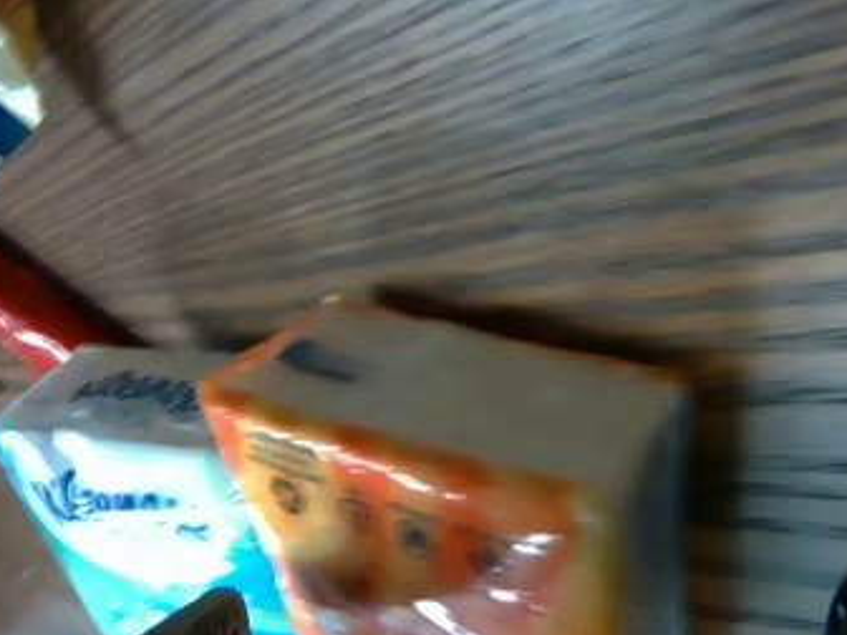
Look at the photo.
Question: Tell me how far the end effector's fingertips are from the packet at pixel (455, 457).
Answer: Roughly 30 mm.

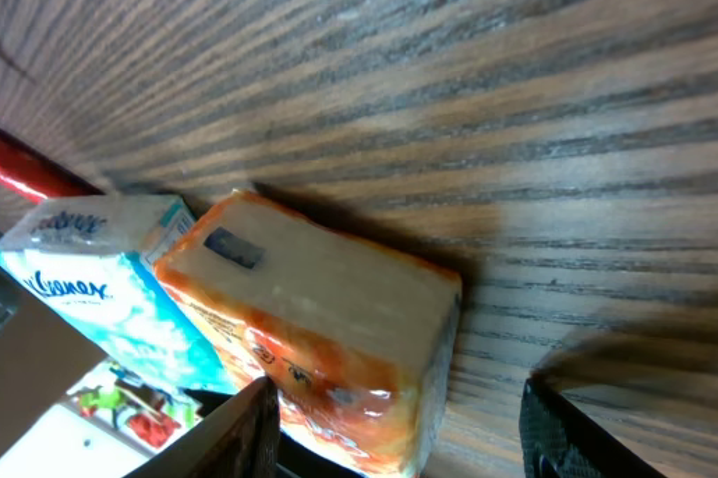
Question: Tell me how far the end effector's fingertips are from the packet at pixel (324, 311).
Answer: Roughly 33 mm.

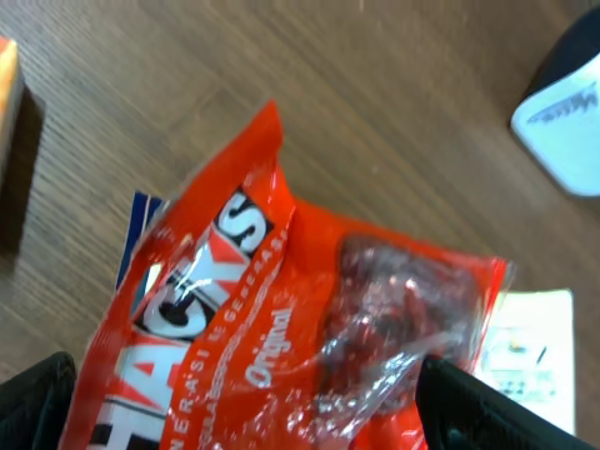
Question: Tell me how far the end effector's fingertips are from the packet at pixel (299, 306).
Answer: Roughly 30 mm.

